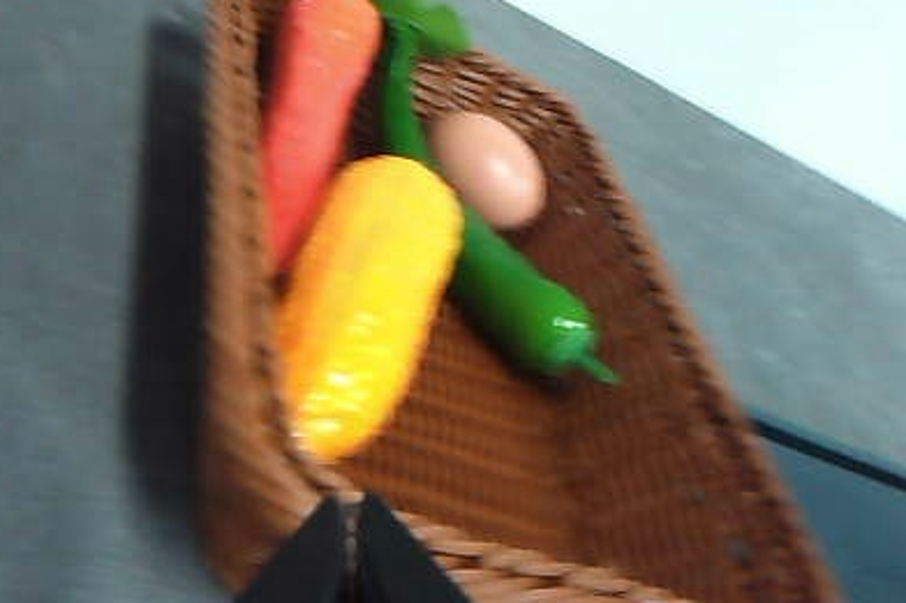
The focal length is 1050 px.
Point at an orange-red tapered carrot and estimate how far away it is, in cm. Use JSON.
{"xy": [327, 40], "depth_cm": 39.2}
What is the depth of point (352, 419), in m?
0.270
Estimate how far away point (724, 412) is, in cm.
35.6
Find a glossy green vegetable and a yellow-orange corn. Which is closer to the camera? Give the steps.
Glossy green vegetable: pixel (537, 322), depth ≈ 37.6 cm
Yellow-orange corn: pixel (373, 264), depth ≈ 30.2 cm
Compare the depths: 30.2 < 37.6
Closer to the camera: yellow-orange corn
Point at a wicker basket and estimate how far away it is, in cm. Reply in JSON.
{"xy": [620, 523], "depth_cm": 34.5}
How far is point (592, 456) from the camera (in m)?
0.367
